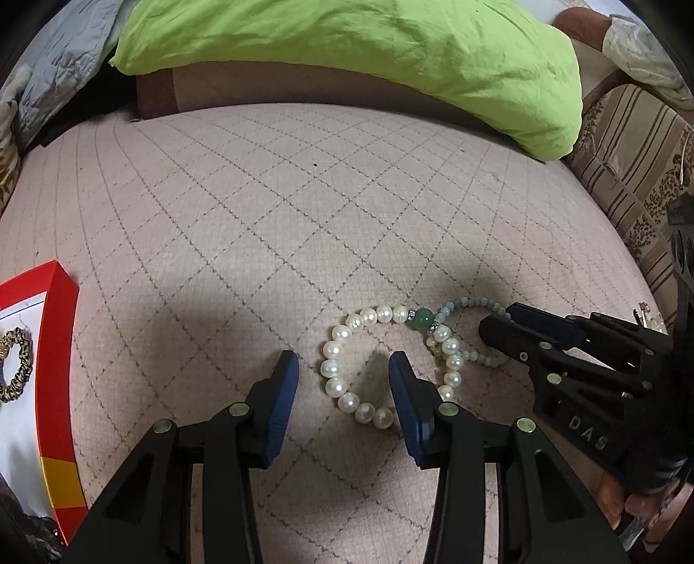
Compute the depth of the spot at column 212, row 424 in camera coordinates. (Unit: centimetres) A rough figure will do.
7 cm
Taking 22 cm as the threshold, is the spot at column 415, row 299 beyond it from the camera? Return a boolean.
false
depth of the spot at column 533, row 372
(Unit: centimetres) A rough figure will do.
11 cm
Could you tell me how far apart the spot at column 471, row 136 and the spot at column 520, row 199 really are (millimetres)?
145 mm
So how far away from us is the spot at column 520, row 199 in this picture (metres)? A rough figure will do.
0.24 m
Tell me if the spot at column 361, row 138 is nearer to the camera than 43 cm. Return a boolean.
true
